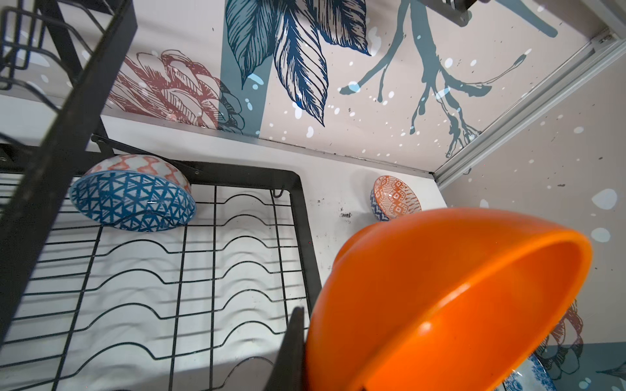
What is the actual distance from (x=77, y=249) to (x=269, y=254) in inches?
8.64

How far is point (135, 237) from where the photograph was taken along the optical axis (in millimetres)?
276

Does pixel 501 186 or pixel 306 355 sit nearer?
pixel 306 355

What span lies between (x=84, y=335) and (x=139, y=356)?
2.16 inches

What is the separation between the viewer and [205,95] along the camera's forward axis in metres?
0.419

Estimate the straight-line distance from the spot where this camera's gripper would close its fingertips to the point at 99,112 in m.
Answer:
0.145

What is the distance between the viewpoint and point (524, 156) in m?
0.515

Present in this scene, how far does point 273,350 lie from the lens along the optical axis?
0.273 meters

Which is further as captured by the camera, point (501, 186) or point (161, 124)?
point (501, 186)

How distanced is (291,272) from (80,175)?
298mm

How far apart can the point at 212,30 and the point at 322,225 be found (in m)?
0.353

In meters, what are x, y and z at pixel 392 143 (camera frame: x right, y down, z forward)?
(0.213, -0.118, 0.583)

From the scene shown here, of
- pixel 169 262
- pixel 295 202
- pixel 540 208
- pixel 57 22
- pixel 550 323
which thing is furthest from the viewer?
pixel 540 208

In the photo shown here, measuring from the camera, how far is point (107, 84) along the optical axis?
12.4 cm

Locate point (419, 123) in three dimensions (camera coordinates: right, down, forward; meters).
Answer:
(0.264, -0.155, 0.542)

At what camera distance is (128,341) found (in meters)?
0.227

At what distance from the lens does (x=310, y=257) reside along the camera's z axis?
0.309 metres

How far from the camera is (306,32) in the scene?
0.364 metres

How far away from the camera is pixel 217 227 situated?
321 mm

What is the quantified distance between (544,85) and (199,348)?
2.521 ft

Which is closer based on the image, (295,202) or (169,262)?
(169,262)

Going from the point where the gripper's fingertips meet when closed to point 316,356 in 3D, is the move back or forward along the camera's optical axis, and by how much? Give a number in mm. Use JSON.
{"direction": "back", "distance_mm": 37}

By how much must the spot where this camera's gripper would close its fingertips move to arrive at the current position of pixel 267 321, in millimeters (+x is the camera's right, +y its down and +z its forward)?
(-57, 107, 191)

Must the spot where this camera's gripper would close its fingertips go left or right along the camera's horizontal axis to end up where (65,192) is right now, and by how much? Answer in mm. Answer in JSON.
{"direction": "left", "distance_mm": 103}

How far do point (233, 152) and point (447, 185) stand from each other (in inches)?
24.98

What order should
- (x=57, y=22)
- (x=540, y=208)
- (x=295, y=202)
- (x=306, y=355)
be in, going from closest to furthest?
(x=306, y=355) < (x=57, y=22) < (x=295, y=202) < (x=540, y=208)

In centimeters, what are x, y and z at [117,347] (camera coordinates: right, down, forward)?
(-19.6, 14.8, 22.1)
